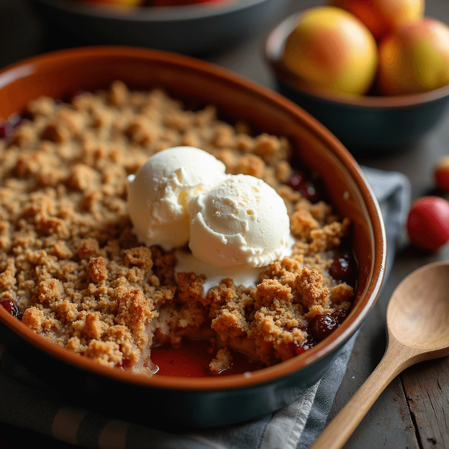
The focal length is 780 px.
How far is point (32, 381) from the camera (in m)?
0.396
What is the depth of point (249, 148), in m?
0.484
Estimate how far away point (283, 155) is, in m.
0.478
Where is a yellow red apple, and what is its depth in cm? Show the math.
Location: (332, 51)
Edges: (295, 29), (374, 76)
Size in the image = √((374 - 295)² + (76 - 29)²) = 92 px
Physical size ≈ 6.1 cm
Depth = focal length × physical size / size in the image = 780 × 6.1 / 92 = 51.7 cm
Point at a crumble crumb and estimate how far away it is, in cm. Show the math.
Location: (221, 361)
Edges: (212, 372), (229, 350)
Size in the image = √((229 - 212)² + (372 - 350)²) = 28 px
Physical size ≈ 1.4 cm
Depth = focal length × physical size / size in the image = 780 × 1.4 / 28 = 39.0 cm
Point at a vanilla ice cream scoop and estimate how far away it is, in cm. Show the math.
Location: (170, 194)
Edges: (139, 240), (199, 149)
Size in the image = √((199 - 139)² + (240 - 149)²) = 109 px
Physical size ≈ 5.8 cm
Depth = focal length × physical size / size in the image = 780 × 5.8 / 109 = 41.5 cm
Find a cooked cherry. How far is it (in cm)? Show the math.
Location: (322, 326)
Edges: (312, 336), (333, 317)
Size in the image = √((333 - 312)² + (336 - 317)²) = 28 px
Physical size ≈ 1.4 cm
Depth = focal length × physical size / size in the image = 780 × 1.4 / 28 = 39.0 cm
